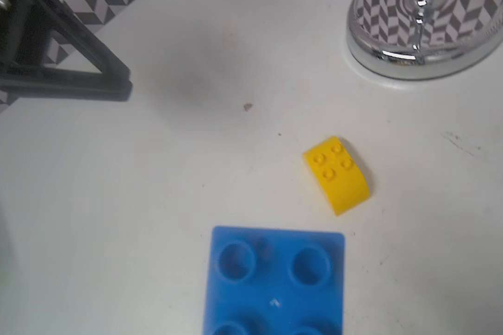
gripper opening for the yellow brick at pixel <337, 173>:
3cm
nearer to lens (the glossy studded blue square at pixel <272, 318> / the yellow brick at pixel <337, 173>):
the glossy studded blue square
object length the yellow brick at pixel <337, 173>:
5cm
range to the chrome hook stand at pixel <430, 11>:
27cm
